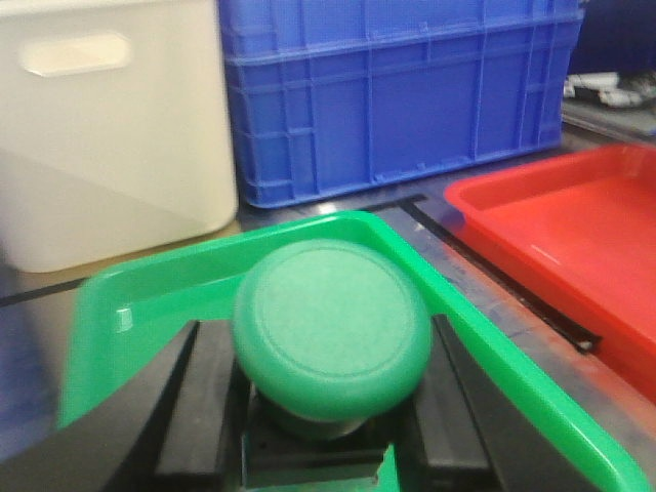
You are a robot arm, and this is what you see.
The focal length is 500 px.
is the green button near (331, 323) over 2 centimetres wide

yes

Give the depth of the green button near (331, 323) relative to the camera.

Somewhere near 3.5 inches.

